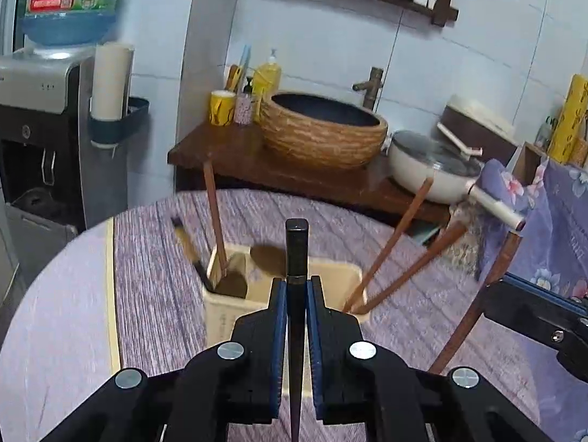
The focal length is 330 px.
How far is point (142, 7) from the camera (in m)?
0.694
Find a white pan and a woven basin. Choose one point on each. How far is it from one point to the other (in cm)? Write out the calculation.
White pan: at (417, 158), depth ≈ 81.0 cm
Woven basin: at (318, 131), depth ≈ 80.2 cm
Offset across the image ≈ 26.5 cm
Depth offset = 81.0 - 80.2 = 0.8 cm
Straight-line distance = sqrt(offset across the image^2 + depth offset^2) = sqrt(26.5^2 + 0.8^2) = 26.5 cm
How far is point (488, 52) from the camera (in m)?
1.023
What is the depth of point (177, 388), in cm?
6.2
